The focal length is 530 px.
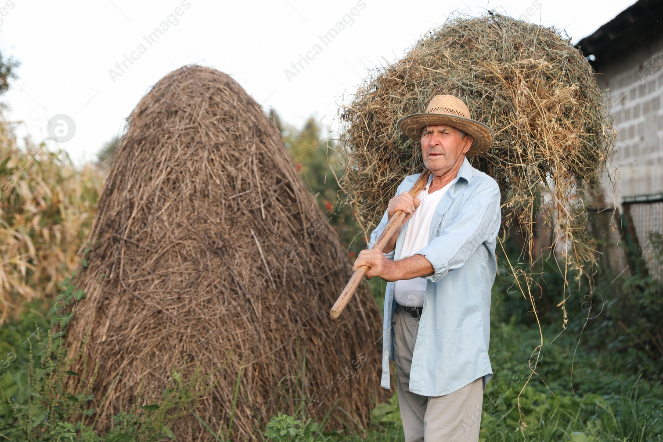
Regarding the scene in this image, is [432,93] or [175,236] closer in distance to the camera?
[432,93]

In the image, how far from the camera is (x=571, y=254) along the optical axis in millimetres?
3190

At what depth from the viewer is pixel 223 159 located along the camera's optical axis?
12.1 feet

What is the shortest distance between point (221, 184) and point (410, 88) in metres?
1.44

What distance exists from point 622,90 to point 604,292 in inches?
104

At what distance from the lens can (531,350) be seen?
5.61 meters

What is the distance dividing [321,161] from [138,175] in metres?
10.0

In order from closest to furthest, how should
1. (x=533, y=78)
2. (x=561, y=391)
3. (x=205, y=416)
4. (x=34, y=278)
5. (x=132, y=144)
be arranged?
(x=533, y=78) → (x=205, y=416) → (x=132, y=144) → (x=561, y=391) → (x=34, y=278)

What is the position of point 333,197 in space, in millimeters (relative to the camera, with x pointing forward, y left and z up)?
(10662, -30, 465)

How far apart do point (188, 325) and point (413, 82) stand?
201cm

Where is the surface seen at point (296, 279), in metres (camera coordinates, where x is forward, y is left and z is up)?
(3.65, 0.24, -0.40)

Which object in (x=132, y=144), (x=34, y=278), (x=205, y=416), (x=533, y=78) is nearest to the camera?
(x=533, y=78)

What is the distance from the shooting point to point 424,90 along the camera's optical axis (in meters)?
2.95

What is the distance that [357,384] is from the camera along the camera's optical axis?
3.80m

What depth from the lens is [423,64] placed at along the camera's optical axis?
302cm

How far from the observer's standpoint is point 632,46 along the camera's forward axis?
6.33 m

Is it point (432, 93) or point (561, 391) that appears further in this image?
point (561, 391)

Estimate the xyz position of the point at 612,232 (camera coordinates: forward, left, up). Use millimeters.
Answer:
(5806, -3035, -127)

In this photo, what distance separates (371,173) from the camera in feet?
10.4

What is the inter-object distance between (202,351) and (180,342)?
15 centimetres

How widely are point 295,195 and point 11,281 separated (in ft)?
10.3

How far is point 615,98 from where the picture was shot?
209 inches

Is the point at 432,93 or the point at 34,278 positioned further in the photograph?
the point at 34,278
